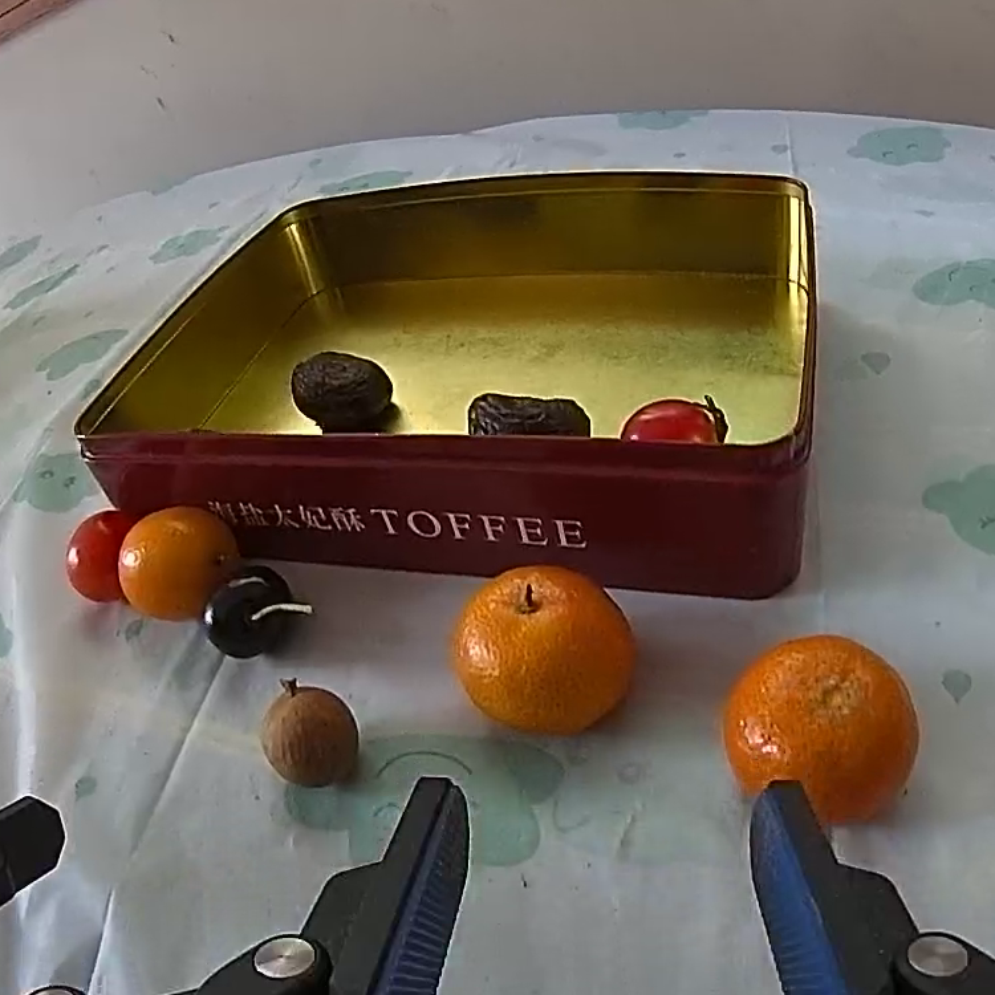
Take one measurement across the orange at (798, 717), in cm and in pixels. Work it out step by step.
Real size ≈ 4.2 cm
Endpoints: (729, 690), (914, 763)
Apparent size = √((914 - 729)² + (763 - 690)²) = 199 px
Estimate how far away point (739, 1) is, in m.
0.508
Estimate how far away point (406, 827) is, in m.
0.103
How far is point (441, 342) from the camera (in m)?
0.319
